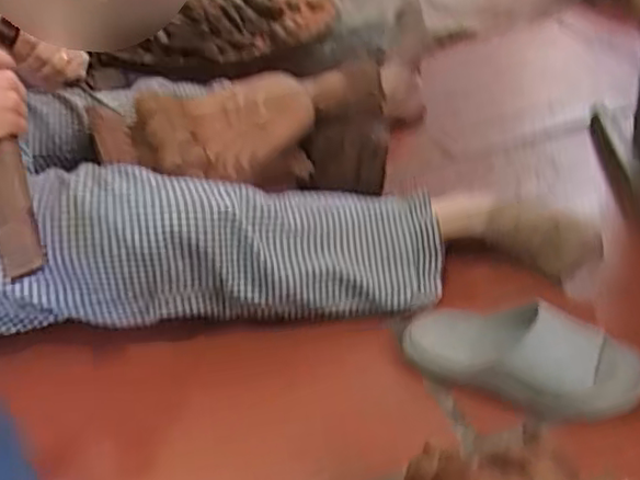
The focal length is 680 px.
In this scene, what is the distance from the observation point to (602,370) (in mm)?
683

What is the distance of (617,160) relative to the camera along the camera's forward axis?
112.4 cm

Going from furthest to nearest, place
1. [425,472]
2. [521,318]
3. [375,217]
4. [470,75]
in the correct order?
[470,75] > [375,217] > [521,318] > [425,472]

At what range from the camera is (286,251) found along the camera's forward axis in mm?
776

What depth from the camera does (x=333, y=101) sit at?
0.93 m

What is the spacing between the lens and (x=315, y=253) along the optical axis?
0.78 metres

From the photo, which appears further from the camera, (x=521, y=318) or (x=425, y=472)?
(x=521, y=318)

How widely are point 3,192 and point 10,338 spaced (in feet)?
0.77

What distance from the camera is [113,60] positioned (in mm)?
1369

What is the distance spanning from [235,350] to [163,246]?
155mm

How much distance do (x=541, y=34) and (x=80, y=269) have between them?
112.7 centimetres

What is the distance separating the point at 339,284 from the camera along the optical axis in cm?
79.6

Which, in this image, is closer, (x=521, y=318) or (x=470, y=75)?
(x=521, y=318)

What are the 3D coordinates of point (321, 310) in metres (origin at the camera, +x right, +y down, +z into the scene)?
(0.002, 0.084, 0.810)

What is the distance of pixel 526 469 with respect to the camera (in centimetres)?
54.2

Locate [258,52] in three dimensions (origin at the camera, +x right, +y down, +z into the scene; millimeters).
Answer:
(-117, -356, 1296)

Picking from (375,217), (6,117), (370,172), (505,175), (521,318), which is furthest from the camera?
(505,175)

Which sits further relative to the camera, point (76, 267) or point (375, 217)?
point (375, 217)

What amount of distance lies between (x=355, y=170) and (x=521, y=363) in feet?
1.27

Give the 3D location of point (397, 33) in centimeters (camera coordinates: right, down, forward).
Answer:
(15.3, -40.8, 133.9)

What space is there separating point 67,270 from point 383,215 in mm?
365

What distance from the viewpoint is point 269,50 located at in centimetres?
132.8

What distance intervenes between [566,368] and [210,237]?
398mm
